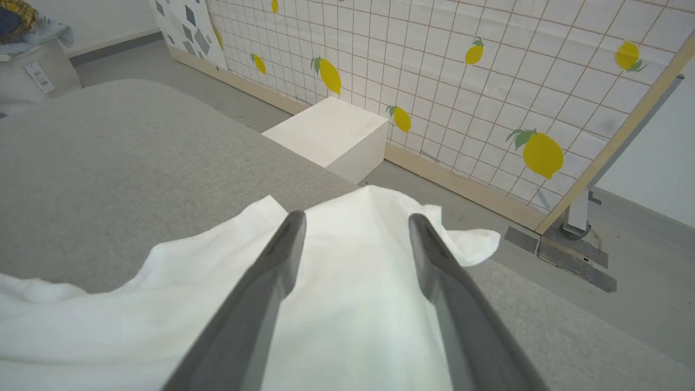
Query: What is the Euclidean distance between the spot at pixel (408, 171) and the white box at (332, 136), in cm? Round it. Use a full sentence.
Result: In the real scene, the spot at pixel (408, 171) and the white box at (332, 136) are separated by 28 centimeters, point to point.
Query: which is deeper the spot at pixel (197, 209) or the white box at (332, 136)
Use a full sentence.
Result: Of the spot at pixel (197, 209) and the white box at (332, 136), the one with the larger depth is the white box at (332, 136).
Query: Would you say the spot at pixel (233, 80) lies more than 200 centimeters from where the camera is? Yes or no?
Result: no
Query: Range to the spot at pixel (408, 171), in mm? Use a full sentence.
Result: The distance between the lens and the spot at pixel (408, 171) is 843 millimeters.
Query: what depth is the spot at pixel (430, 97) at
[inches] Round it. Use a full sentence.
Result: The camera is separated from the spot at pixel (430, 97) by 26 inches.
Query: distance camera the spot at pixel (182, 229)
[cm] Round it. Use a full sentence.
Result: Relative to the camera, the spot at pixel (182, 229) sits at a depth of 21 centimeters.
